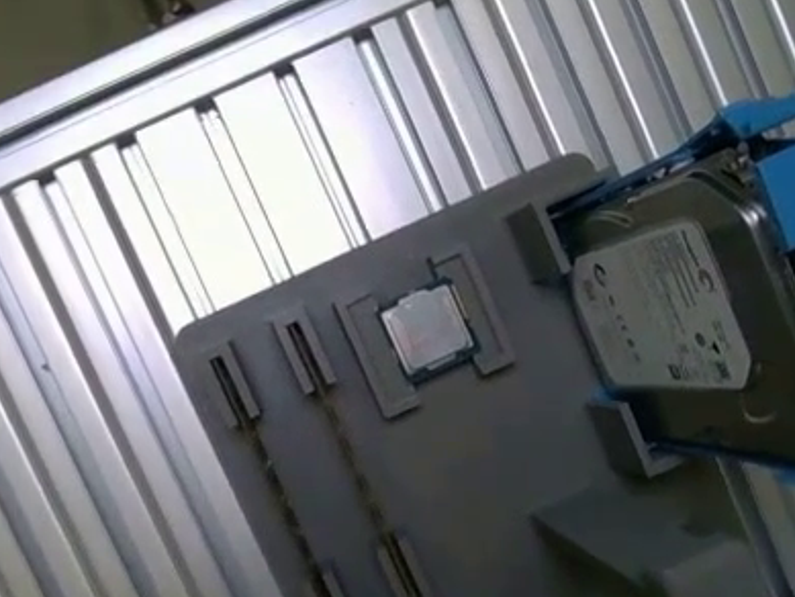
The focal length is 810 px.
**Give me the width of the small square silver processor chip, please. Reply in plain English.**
Approximately 1.3 in.

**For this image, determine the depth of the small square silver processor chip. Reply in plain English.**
Estimated at 13.9 in.

